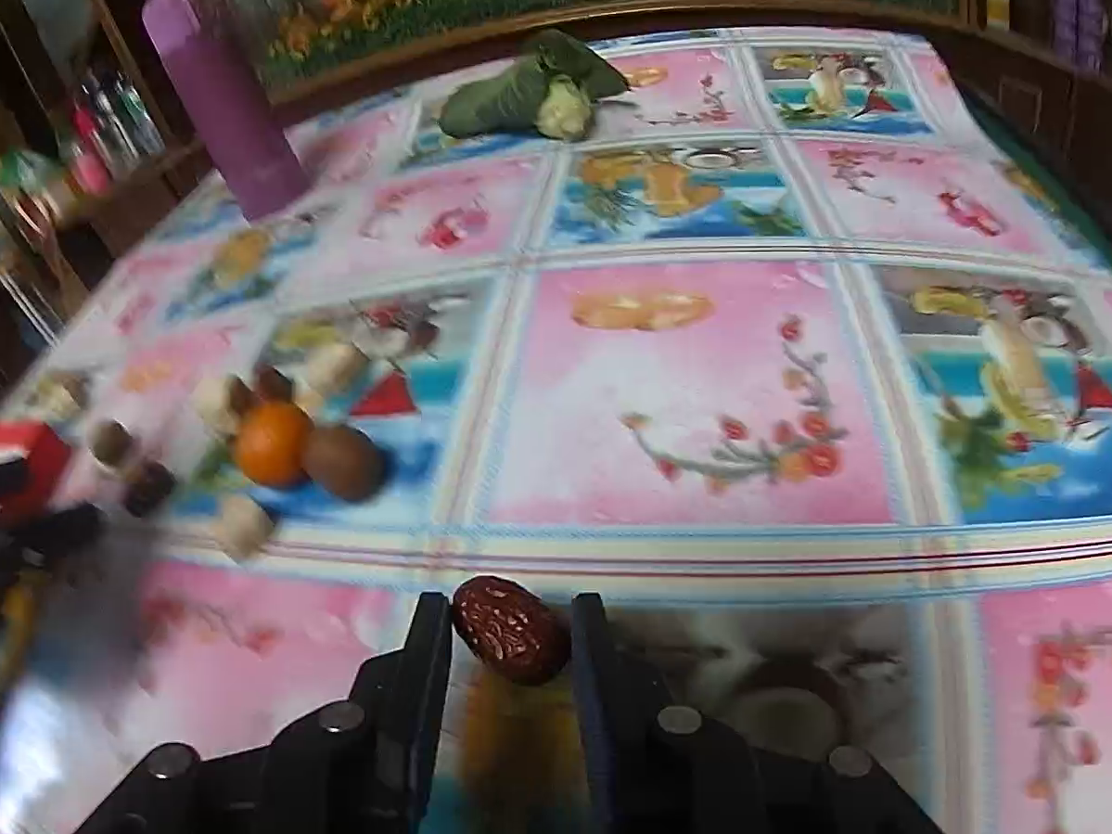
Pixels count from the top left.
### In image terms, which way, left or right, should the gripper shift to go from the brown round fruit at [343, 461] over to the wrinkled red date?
Right.

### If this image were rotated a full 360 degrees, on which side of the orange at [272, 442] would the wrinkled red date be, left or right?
Right.

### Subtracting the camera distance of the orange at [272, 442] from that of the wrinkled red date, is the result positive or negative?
Negative.

